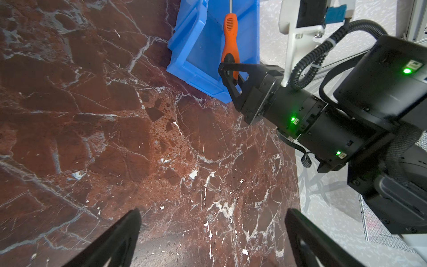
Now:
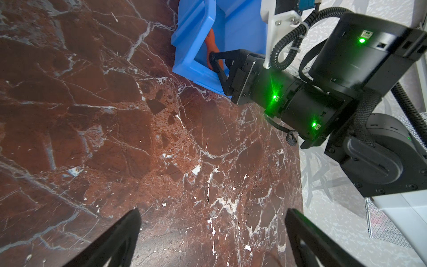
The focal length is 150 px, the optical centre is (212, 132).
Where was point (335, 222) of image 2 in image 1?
[333, 226]
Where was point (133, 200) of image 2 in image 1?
[132, 203]
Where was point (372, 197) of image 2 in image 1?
moved
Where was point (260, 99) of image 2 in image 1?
moved
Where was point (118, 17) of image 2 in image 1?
[120, 33]
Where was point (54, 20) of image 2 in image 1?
[63, 37]
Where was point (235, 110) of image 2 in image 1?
[231, 116]
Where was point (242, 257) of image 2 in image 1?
[239, 261]
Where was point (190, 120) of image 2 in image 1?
[187, 126]
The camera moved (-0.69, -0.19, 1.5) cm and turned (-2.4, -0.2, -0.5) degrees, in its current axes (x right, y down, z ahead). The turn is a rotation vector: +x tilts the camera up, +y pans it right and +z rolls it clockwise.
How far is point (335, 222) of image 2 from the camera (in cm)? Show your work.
Match in image 1: (333, 226)
Lens distortion: small, but non-square pixels can throw off triangulation
Estimated depth ≈ 59.8 cm
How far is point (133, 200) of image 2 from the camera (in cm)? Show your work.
Match in image 1: (132, 203)
Lens distortion: small, but non-square pixels can throw off triangulation
Estimated depth ≈ 20.9 cm
